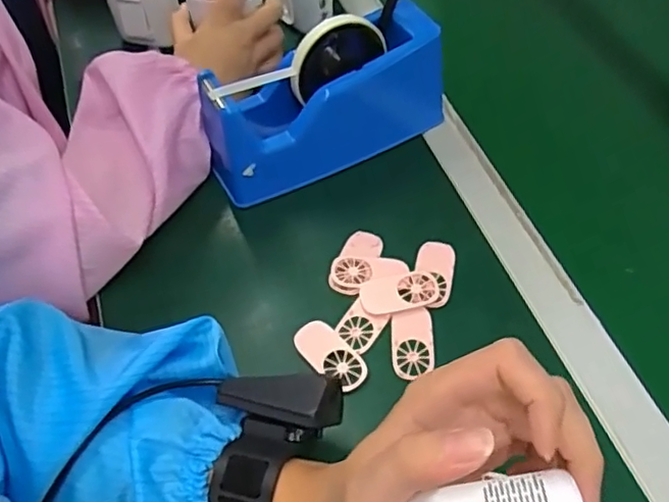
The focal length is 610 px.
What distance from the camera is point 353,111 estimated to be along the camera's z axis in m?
0.50

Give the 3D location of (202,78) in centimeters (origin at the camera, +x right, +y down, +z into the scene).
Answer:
(-9.9, -12.9, 46.8)

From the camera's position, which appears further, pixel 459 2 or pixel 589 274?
pixel 589 274

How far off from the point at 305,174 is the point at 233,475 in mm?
274

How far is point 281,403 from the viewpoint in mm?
338

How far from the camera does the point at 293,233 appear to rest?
0.53 meters

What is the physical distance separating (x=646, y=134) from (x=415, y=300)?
60.5 cm

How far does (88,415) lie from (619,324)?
0.88 metres

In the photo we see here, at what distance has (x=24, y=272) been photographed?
413mm

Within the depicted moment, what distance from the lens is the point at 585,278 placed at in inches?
38.48

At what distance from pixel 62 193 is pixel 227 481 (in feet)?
0.77

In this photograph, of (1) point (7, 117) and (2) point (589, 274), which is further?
(2) point (589, 274)

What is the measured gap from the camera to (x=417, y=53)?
19.44 inches

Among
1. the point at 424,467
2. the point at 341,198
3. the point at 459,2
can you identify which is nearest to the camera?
the point at 424,467

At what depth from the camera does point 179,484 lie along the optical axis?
318mm

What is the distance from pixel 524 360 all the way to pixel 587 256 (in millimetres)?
784

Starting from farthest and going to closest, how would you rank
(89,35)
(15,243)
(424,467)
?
(89,35) → (15,243) → (424,467)

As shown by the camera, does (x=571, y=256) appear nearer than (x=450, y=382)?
No

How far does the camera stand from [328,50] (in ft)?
1.62

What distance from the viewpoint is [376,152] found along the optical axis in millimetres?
540

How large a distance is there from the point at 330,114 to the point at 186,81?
0.413 ft

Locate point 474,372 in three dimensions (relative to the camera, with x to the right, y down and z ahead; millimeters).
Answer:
(60, 52, 258)

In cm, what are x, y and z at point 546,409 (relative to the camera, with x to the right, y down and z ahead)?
(8.5, 6.4, 24.3)
